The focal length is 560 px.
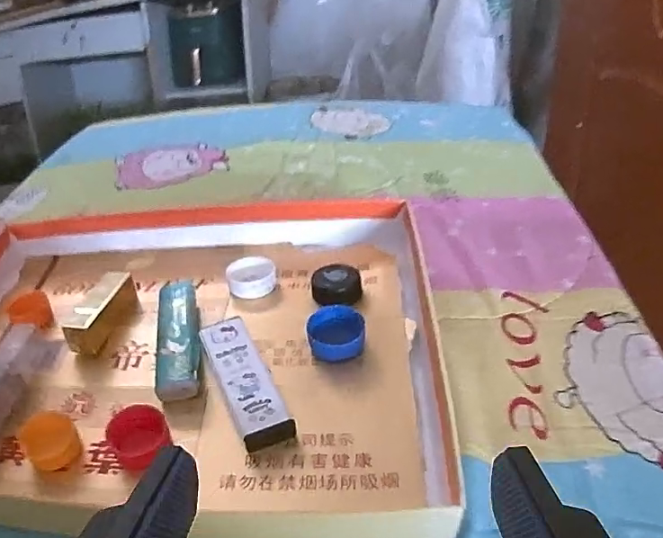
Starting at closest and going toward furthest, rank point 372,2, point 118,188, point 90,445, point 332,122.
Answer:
point 90,445
point 118,188
point 332,122
point 372,2

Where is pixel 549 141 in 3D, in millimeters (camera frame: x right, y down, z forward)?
(454, -274, 1086)

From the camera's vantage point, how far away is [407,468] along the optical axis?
23.0 centimetres

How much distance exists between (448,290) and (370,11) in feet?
6.223

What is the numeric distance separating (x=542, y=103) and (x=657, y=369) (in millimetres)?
1423

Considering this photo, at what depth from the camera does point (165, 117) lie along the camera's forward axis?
2.176ft

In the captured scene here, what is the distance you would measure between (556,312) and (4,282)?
38.0 centimetres

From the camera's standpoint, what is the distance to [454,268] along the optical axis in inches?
14.00

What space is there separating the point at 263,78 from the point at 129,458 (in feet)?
5.919

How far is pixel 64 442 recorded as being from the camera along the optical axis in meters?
0.232

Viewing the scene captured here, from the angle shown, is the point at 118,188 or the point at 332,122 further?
the point at 332,122

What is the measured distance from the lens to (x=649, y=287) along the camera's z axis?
71.1 cm

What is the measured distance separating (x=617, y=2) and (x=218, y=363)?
820 millimetres

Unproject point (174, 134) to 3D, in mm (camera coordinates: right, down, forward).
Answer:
(-179, -154, 603)

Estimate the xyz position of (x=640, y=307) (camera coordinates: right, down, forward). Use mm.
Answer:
(460, 51, 736)

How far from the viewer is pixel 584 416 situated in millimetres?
249

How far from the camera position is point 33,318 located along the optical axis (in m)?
0.312

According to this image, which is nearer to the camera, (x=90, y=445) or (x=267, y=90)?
(x=90, y=445)

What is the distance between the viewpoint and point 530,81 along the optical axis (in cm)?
155.5

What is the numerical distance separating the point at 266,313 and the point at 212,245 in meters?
0.088

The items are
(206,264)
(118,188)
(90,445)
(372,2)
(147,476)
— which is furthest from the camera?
(372,2)

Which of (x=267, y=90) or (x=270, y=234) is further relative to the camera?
(x=267, y=90)

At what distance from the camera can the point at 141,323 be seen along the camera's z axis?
315mm
